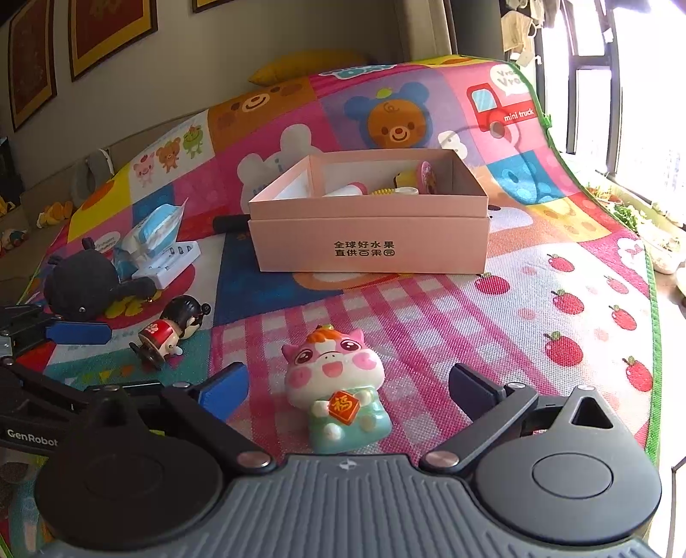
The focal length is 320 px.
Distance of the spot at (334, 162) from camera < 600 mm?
yes

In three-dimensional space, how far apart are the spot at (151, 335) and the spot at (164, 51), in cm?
153.9 cm

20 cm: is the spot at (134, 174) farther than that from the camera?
yes

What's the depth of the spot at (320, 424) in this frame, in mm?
118 mm

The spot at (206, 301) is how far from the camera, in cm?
26.1 cm

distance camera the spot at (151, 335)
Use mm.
186 mm

